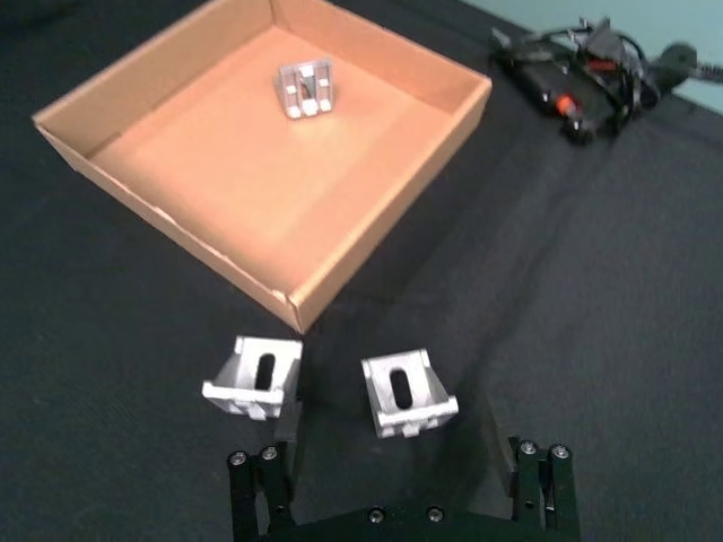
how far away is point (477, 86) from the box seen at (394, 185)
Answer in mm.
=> Straight line: 112 mm.
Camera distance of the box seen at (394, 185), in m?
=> 0.246 m from the camera.
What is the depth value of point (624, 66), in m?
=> 0.299 m.
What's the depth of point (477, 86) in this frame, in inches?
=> It's 11.8 in away.
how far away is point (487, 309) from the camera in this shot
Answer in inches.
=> It's about 10.3 in away.
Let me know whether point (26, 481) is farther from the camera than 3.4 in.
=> yep
